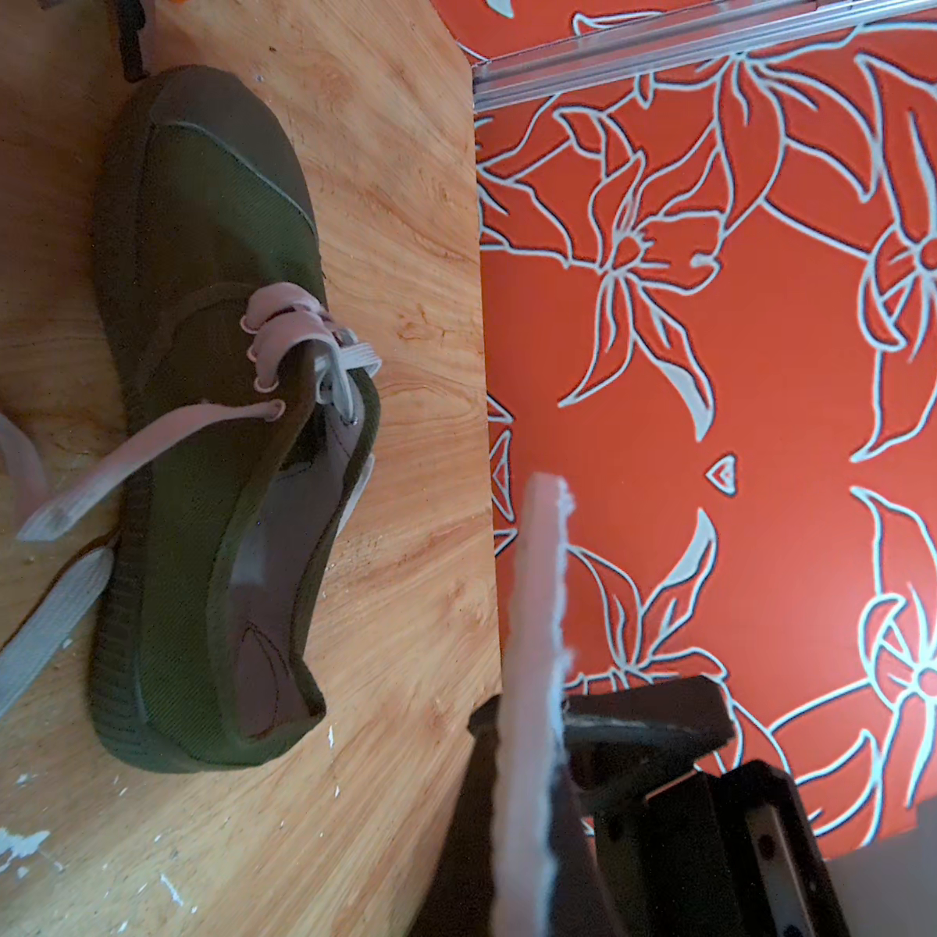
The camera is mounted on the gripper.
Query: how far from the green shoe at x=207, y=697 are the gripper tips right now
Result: About 5.0 inches straight-line.
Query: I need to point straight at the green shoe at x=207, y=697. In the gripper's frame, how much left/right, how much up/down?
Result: It's 3.9 inches left and 2.2 inches down in the gripper's frame.
